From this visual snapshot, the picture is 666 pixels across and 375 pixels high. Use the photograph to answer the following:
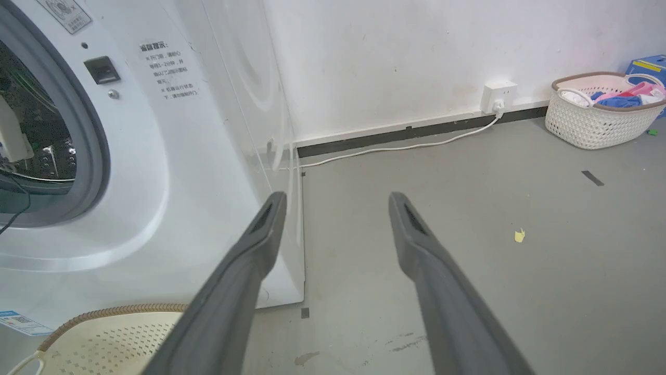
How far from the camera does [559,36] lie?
2.419 feet

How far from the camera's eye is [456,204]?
2.199ft

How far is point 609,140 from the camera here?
71.4 cm

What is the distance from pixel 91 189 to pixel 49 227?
120 mm

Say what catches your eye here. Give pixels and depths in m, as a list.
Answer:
- washing machine (156, 157): 0.282 m

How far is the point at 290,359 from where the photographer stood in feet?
1.494

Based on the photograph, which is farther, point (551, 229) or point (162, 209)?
point (551, 229)

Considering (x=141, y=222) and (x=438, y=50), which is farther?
(x=438, y=50)

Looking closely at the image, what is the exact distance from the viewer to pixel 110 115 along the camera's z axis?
9.83 inches

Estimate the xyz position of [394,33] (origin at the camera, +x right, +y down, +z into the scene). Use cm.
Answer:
(17.4, -41.8, 69.1)

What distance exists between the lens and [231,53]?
29.0 centimetres

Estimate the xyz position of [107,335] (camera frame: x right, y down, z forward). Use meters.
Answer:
(-0.391, 0.263, 0.425)

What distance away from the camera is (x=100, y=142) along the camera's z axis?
27.0cm

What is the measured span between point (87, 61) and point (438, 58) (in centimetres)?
79.8

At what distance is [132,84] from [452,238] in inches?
25.03

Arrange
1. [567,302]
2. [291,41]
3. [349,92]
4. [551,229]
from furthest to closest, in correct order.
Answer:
[349,92]
[291,41]
[551,229]
[567,302]

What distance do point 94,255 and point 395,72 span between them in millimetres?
804

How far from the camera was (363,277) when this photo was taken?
1.821ft
